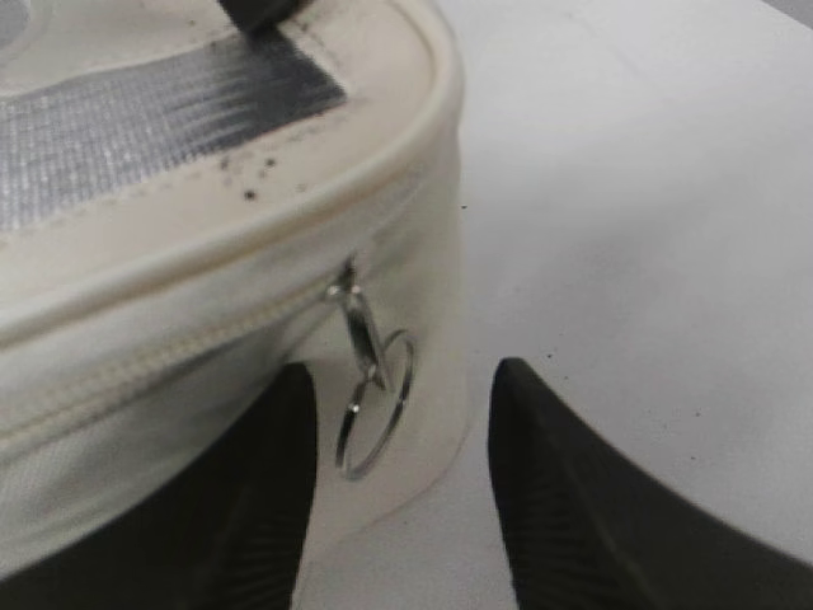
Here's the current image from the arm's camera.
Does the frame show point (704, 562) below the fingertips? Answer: Yes.
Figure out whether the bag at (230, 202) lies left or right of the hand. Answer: Left.
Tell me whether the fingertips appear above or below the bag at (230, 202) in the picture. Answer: Below.
